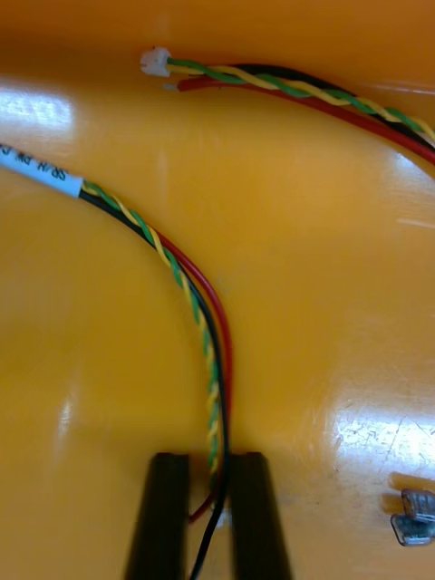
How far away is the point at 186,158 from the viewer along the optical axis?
0.077 metres

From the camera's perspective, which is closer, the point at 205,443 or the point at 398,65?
the point at 398,65

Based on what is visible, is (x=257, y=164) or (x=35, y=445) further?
(x=35, y=445)

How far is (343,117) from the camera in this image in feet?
0.241

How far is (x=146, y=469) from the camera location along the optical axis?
10.2cm

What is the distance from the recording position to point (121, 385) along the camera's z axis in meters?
0.094

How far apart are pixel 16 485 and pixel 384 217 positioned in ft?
0.407

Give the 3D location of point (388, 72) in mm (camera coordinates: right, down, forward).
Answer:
(35, -43, 69)

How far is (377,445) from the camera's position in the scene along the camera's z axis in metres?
0.098

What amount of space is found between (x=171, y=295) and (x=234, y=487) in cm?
5.1

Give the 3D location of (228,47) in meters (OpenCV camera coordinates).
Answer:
(0.004, -0.046, 0.067)

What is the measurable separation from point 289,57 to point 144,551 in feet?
0.337

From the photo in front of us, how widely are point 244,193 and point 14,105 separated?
0.052 m

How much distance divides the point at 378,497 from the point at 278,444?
0.035 meters

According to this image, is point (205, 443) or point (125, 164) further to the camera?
point (205, 443)

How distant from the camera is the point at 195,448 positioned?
9.9cm

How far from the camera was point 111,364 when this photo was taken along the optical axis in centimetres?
9.2

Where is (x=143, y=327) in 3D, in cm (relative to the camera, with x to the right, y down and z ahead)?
(-1.6, 0.9, 8.9)

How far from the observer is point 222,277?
85mm

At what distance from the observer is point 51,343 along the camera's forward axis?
9.1cm

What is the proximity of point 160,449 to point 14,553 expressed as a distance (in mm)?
63
